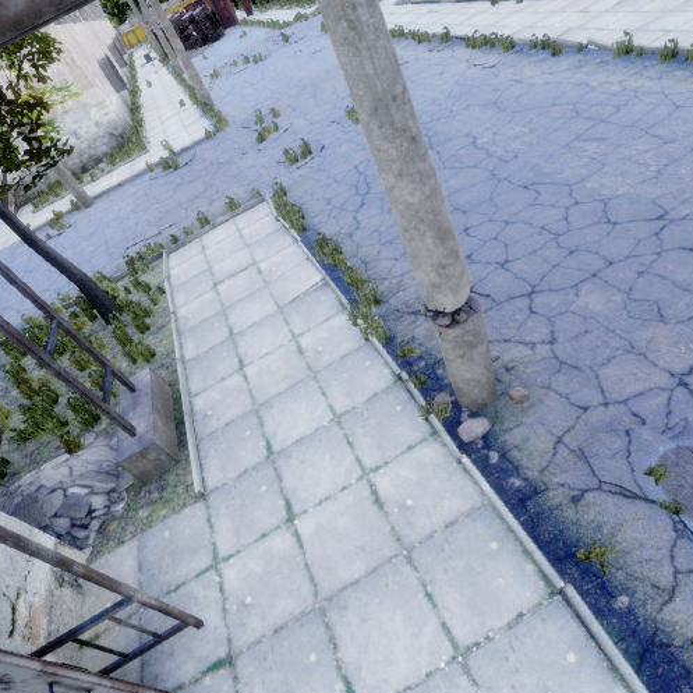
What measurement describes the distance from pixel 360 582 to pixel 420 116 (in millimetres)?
11737

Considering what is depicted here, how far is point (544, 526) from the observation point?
4246 millimetres

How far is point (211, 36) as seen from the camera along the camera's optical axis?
42.3m

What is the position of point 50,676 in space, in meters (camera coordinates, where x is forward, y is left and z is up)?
(3.38, 2.24, -2.50)

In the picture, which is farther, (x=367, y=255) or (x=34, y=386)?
(x=34, y=386)

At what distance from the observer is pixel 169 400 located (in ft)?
24.2

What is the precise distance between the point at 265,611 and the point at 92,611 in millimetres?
2351

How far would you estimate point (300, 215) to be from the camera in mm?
10069

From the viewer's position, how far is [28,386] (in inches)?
357

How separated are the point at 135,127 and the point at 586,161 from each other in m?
25.1

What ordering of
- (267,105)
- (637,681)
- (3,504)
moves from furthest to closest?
(267,105) → (3,504) → (637,681)

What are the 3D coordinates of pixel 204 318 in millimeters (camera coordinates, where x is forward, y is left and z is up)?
(8985, 2871, 568)

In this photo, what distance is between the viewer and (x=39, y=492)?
6.35 metres

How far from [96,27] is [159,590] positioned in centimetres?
5345

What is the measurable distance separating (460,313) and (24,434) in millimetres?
8165

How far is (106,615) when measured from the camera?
13.2ft

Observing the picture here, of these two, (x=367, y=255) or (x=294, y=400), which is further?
(x=367, y=255)

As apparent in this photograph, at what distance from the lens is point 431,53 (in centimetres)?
1572

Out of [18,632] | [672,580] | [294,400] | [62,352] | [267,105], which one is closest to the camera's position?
[672,580]

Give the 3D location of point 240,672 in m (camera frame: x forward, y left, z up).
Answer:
(4.31, 1.03, -3.15)

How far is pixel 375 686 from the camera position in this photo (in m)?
3.86

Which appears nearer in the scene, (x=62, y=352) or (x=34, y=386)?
(x=34, y=386)

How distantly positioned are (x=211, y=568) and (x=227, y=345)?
3935 mm
